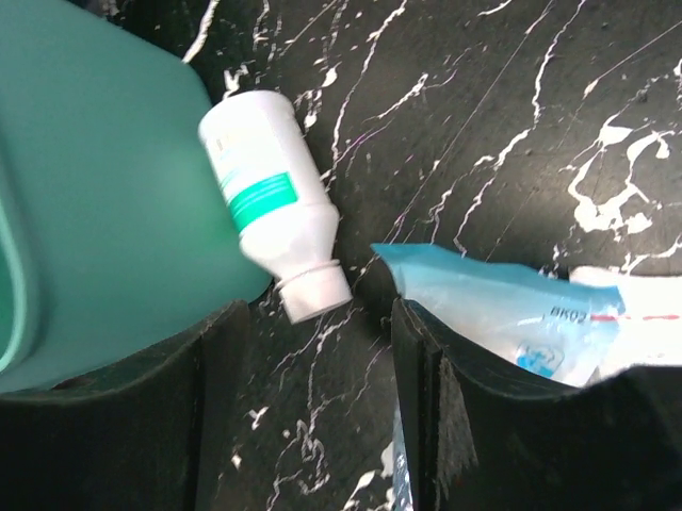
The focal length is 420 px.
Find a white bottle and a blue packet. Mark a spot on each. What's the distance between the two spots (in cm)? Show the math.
White bottle: at (272, 197), depth ~ 17.1 cm
Blue packet: at (501, 303), depth ~ 14.3 cm
Offset in the image plane ~ 9.2 cm
Depth offset = 17.1 - 14.3 = 2.8 cm
Total distance = sqrt(offset in the image plane**2 + depth offset**2) = sqrt(9.2**2 + 2.8**2) = 9.6 cm
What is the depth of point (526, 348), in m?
0.14
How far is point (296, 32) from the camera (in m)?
0.21
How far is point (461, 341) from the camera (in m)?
0.10
